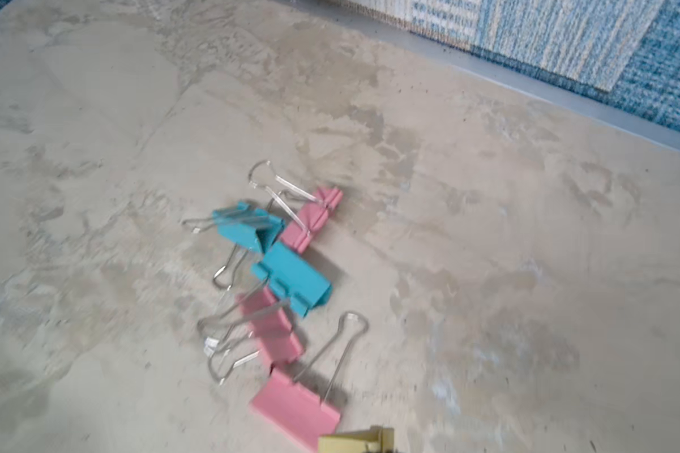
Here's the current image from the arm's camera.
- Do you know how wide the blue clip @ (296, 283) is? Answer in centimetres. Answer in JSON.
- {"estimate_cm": 2.9}
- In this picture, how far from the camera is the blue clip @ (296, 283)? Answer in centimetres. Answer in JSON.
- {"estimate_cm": 25.8}
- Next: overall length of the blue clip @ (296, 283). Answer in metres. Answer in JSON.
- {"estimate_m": 0.053}
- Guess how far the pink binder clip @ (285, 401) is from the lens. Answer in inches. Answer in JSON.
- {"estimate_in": 9.1}
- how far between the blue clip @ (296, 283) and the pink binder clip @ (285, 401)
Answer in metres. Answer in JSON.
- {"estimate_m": 0.070}
